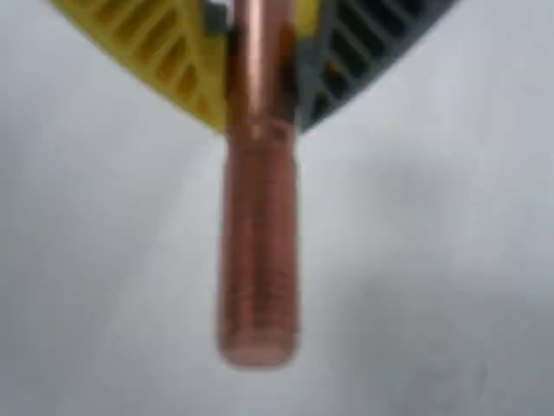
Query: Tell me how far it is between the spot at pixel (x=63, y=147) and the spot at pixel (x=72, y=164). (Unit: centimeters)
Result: 0.8 cm
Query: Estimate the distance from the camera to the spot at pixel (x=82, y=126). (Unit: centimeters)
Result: 17.2 cm
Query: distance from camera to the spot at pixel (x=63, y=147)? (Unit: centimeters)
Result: 17.6 cm
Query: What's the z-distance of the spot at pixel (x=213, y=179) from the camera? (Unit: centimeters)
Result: 17.9 cm
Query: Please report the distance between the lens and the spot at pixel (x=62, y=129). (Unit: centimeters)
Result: 17.3 cm
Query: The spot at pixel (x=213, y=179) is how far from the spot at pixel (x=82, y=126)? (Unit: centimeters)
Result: 6.1 cm
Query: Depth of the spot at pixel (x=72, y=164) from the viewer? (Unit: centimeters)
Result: 17.9 cm
